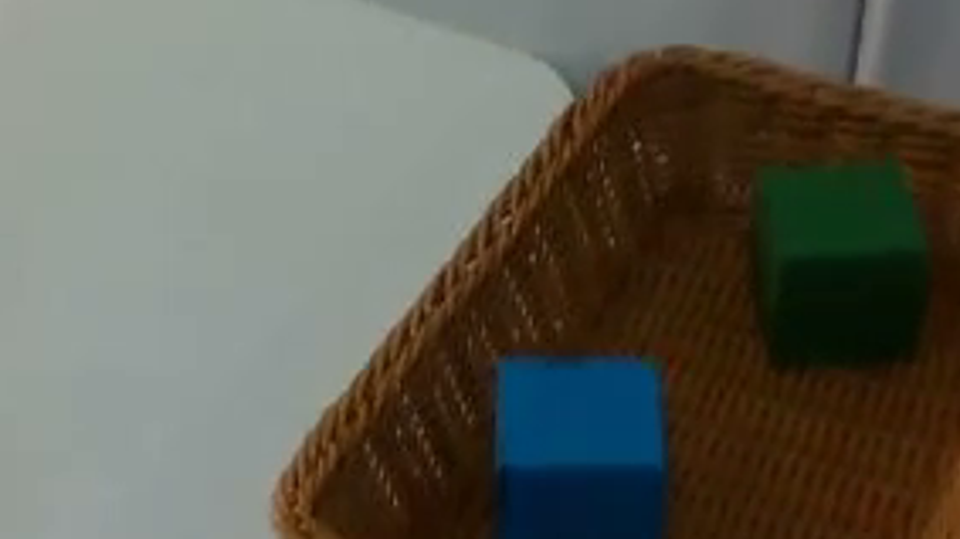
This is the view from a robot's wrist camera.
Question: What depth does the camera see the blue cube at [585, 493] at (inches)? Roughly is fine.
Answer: That's 24 inches.

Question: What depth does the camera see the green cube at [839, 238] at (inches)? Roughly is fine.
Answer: That's 27 inches.

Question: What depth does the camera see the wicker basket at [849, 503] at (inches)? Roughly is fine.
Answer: That's 26 inches.

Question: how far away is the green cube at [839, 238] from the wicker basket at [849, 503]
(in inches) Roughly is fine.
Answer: My estimate is 3 inches.

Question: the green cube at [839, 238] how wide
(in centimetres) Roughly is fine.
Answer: Something like 6 centimetres.

